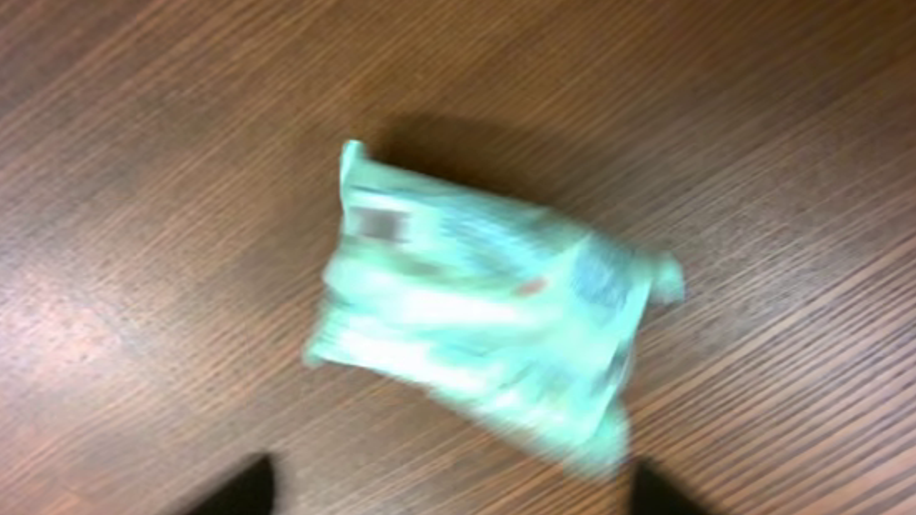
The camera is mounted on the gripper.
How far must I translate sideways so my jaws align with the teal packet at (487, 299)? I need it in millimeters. Roughly 13 millimeters to the right.
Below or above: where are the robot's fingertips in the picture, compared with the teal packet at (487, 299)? In the picture, the robot's fingertips are below the teal packet at (487, 299).
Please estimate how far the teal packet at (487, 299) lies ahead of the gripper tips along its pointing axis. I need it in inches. Looks like 4.2 inches.
